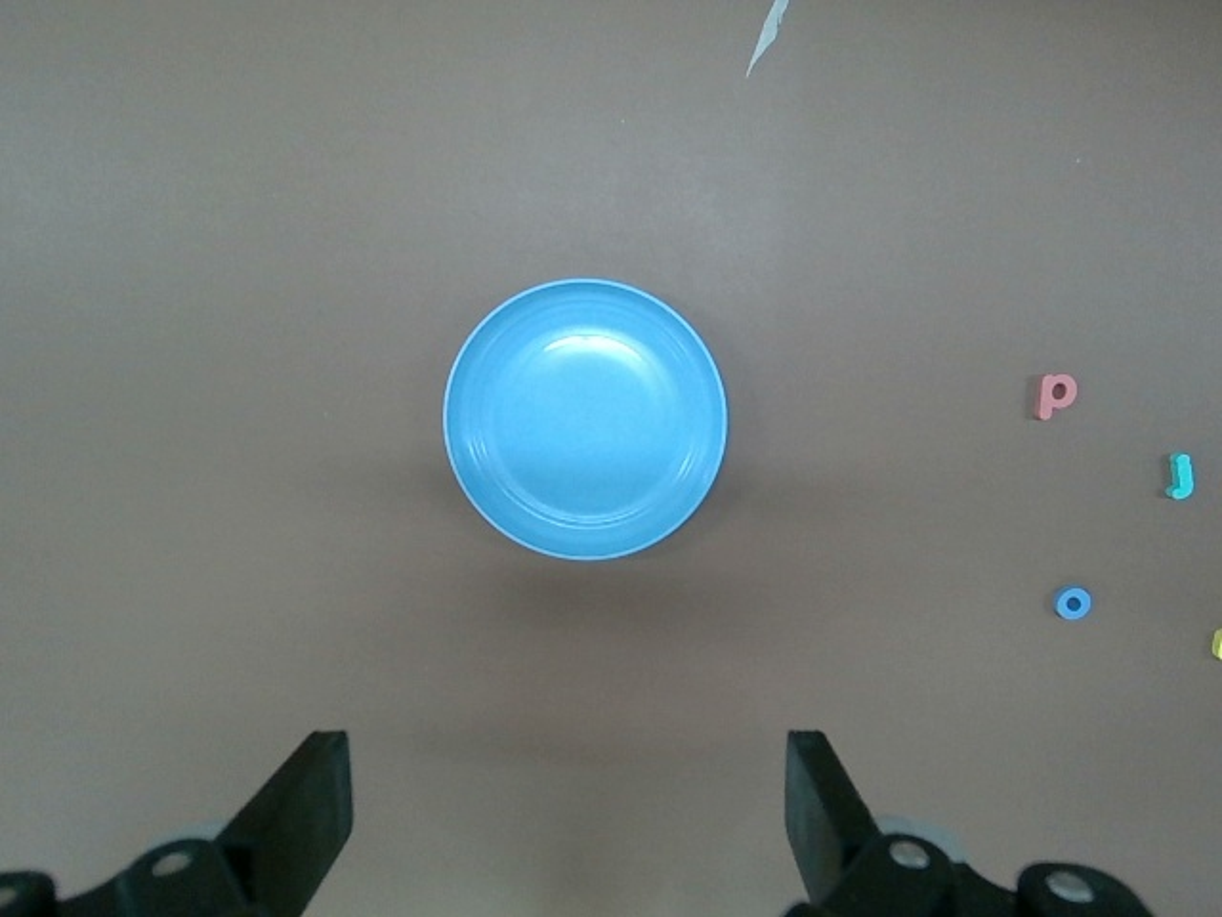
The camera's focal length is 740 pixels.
In this image, the depth of the blue plate is roughly 53 centimeters.
The estimated width of the blue plate is 20 centimeters.
